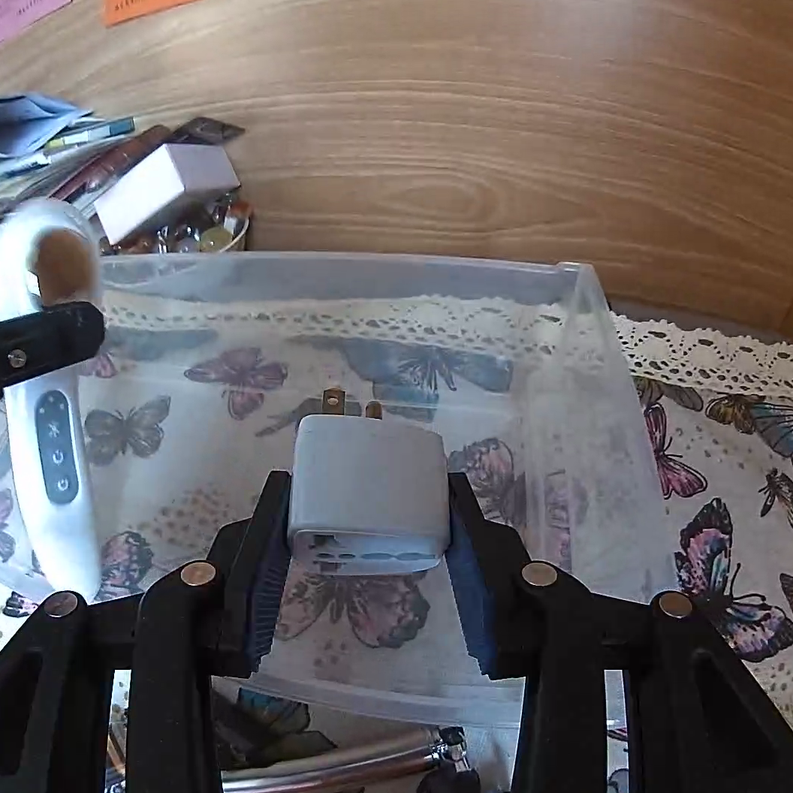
Point to the white plug adapter, then give the depth in meters. Format: JSON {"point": [366, 486], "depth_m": 0.10}
Point to any bin. Format: JSON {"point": [571, 343]}
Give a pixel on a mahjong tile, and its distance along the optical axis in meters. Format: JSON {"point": null, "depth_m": null}
At which pixel can you see the metal tube, and how far away, in meters? Format: JSON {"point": [345, 762], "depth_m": 0.11}
